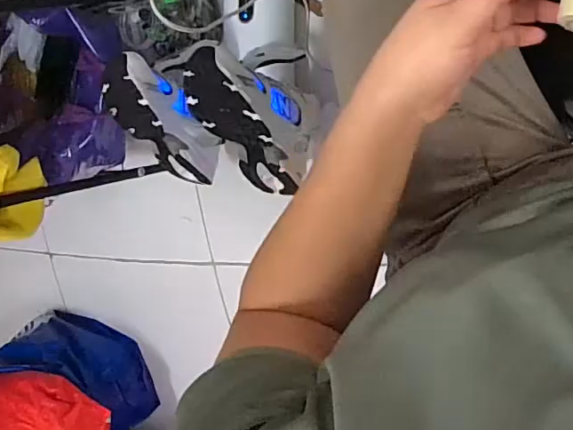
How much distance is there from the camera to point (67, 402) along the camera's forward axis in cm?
104.8

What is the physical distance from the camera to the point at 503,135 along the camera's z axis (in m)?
0.418

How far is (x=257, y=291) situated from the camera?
38.1cm

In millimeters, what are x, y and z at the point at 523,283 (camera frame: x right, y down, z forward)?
(108, 34, 236)

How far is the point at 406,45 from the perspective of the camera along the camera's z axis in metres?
0.279

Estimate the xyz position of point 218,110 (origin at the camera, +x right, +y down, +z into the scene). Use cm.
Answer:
(-8.8, -12.5, 67.6)

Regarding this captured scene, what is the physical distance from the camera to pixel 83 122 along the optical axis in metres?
0.871

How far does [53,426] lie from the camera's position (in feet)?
3.279

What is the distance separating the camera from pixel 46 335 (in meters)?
1.314

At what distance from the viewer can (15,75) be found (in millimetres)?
914

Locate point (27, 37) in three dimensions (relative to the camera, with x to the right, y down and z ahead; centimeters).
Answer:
(-45.7, -26.0, 81.6)

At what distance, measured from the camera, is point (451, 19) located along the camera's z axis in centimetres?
26.5
